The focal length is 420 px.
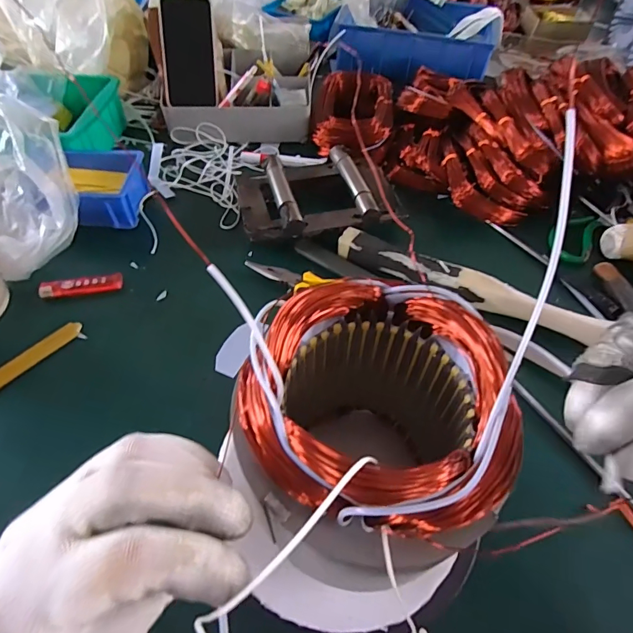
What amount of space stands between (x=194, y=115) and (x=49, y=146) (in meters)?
0.235

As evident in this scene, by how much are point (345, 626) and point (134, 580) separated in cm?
20.3

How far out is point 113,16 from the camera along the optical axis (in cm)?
62.0

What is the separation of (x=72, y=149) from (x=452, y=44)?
2.196ft

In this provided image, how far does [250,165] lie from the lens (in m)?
0.635

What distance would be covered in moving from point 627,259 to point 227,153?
1.828 feet

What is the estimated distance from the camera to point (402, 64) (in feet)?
2.622

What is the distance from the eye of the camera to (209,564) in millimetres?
148

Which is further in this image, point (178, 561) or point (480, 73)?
point (480, 73)

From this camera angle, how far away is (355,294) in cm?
25.0

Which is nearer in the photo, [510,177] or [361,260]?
[361,260]

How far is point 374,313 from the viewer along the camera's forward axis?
266 millimetres

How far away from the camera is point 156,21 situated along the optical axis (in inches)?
23.49

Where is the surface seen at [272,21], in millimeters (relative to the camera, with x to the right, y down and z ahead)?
(-69, -462, 658)

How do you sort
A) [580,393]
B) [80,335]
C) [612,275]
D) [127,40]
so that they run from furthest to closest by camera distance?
[127,40], [612,275], [80,335], [580,393]

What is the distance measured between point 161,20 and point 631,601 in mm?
824

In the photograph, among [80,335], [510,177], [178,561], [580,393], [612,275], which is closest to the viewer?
[178,561]

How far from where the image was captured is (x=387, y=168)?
627mm

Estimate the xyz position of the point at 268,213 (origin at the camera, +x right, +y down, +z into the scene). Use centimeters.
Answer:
(-5.9, -12.7, 51.7)

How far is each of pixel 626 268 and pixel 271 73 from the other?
1.830 ft

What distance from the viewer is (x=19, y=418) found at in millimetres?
396

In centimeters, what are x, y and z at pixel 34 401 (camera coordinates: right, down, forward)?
(-27.3, 8.2, 40.8)
